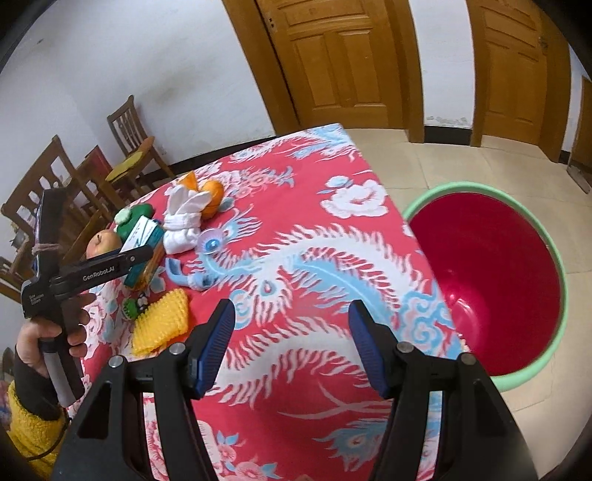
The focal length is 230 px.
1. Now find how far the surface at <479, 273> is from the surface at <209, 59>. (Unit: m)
1.667m
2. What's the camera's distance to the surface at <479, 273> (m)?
0.297m
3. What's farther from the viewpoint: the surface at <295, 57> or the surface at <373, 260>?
the surface at <295, 57>
